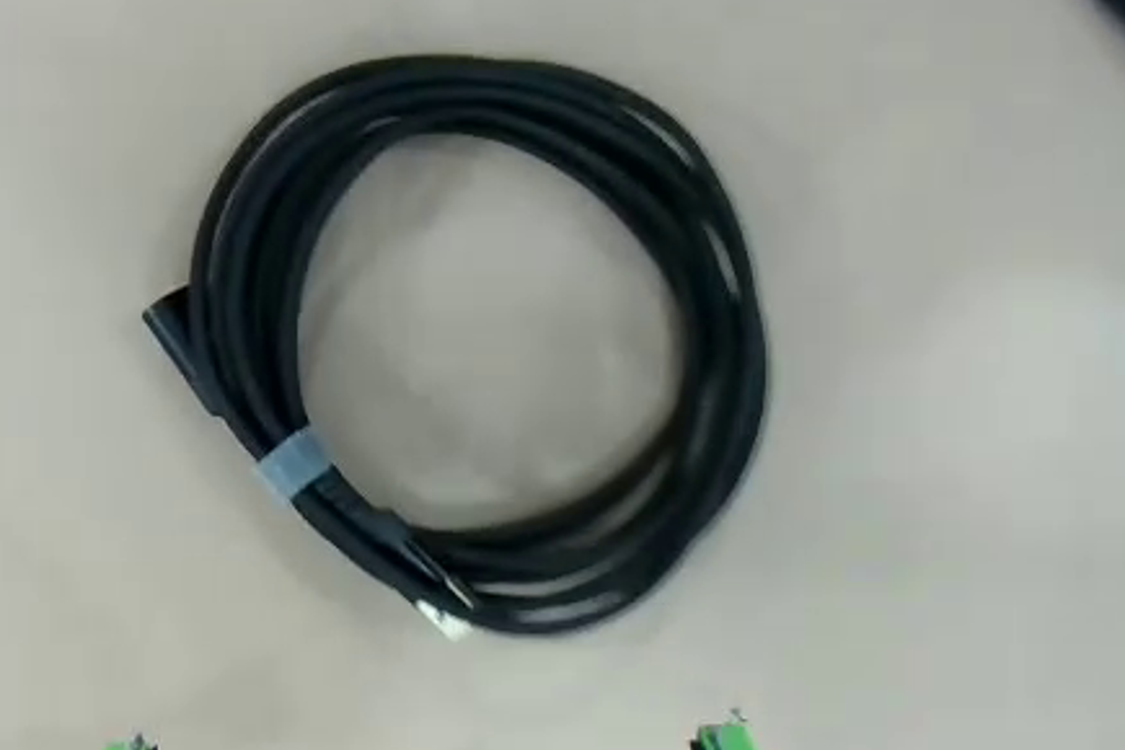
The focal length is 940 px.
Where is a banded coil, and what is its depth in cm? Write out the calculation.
Location: (290, 471)
Opposite edges: (260, 123), (718, 516)
Apparent span = sqrt((718 - 260)^2 + (516 - 123)^2) = 604 px
Real span: about 14.6 cm
Distance = focal length * real span / apparent span = 940 * 14.6 / 604 = 22.7 cm
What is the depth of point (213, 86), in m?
0.216
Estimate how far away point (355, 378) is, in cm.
22.8
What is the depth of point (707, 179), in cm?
21.0
